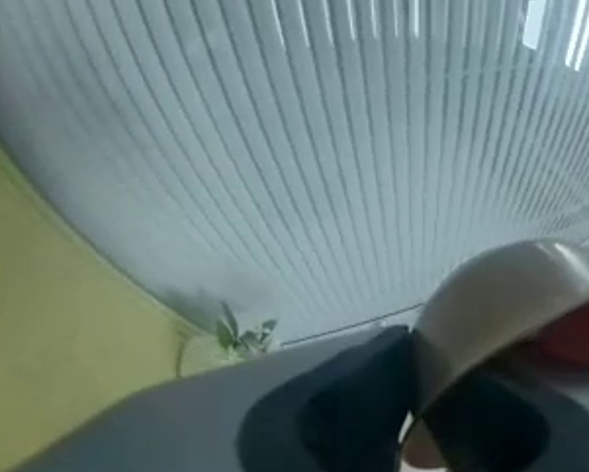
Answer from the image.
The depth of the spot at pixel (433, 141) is 31.2 centimetres.
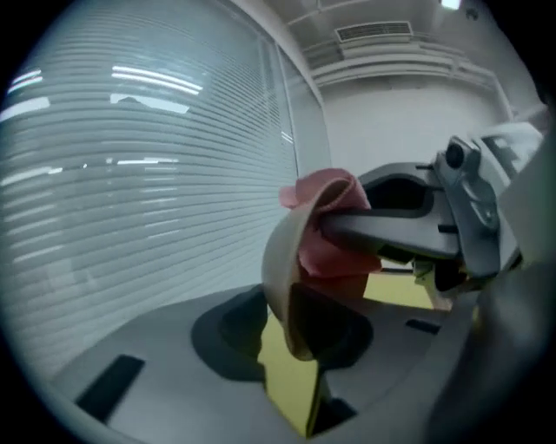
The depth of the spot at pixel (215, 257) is 29.4 centimetres.
